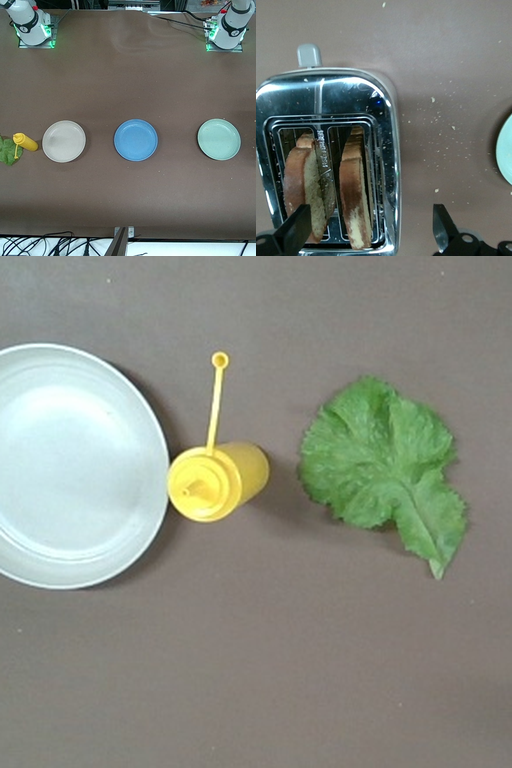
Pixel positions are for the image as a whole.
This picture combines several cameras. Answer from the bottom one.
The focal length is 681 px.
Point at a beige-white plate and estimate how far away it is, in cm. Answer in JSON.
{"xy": [50, 469], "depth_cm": 56.6}
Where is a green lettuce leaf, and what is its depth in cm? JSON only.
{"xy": [383, 469], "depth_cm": 54.8}
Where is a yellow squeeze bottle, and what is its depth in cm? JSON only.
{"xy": [213, 477], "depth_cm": 41.5}
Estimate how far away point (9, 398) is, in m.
0.554
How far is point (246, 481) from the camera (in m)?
0.467
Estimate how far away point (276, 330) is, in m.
0.544
